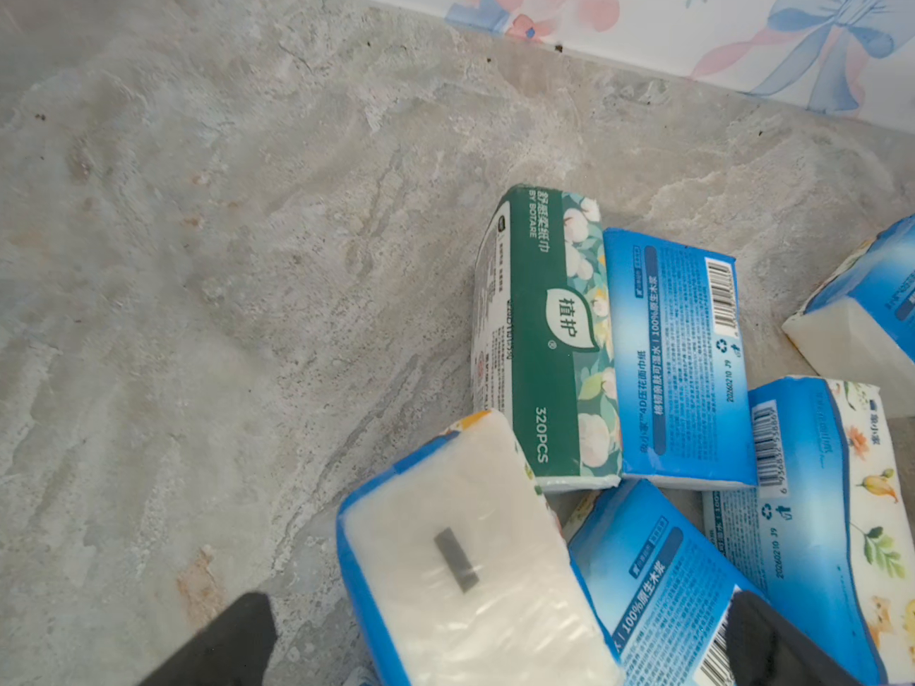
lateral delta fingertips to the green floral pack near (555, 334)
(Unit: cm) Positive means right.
2.5
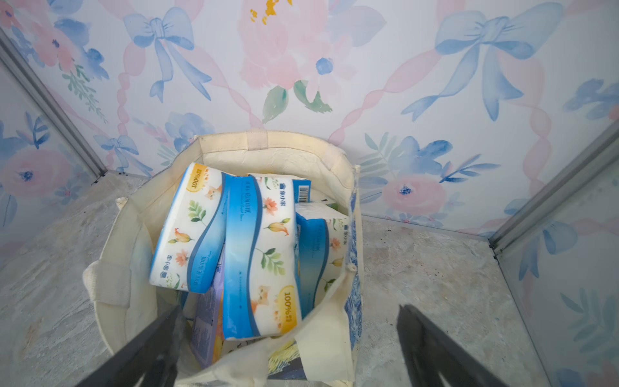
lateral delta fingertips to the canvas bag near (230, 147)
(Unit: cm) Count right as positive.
-11.3
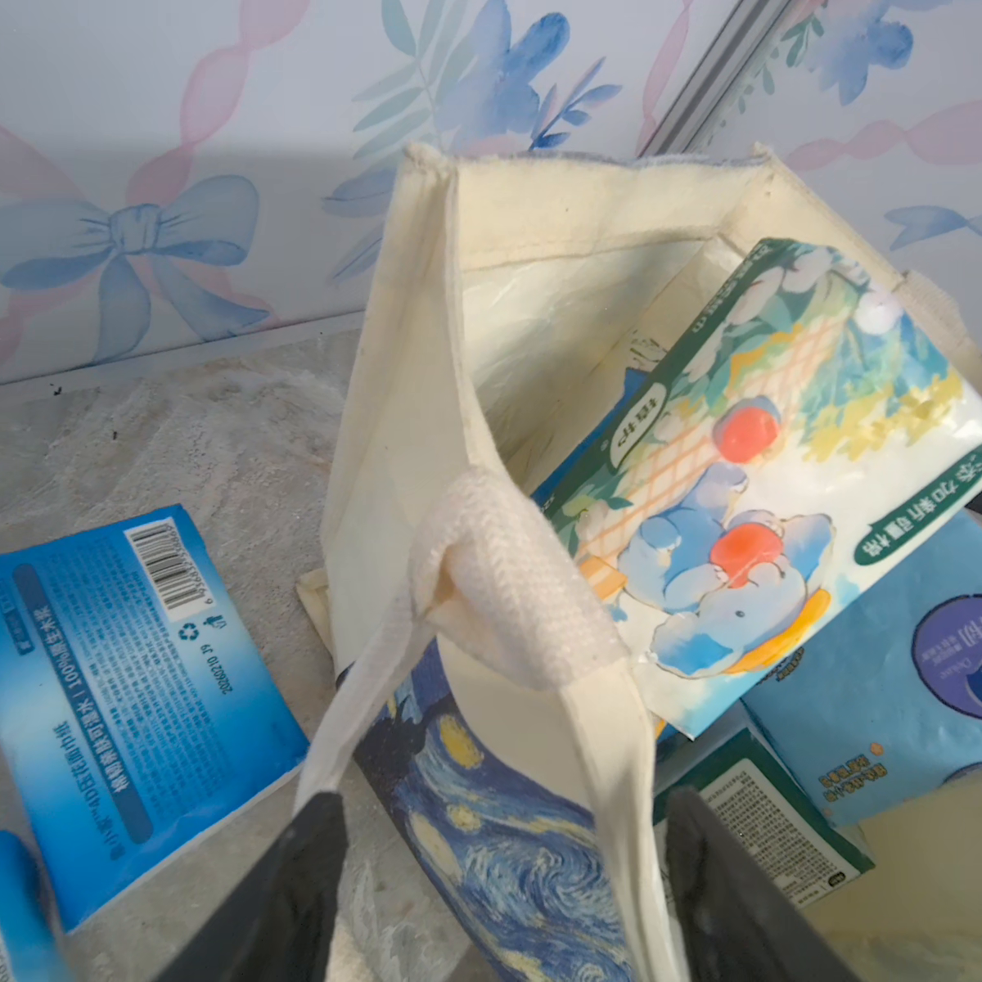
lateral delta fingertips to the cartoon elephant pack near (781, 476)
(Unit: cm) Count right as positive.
7.4
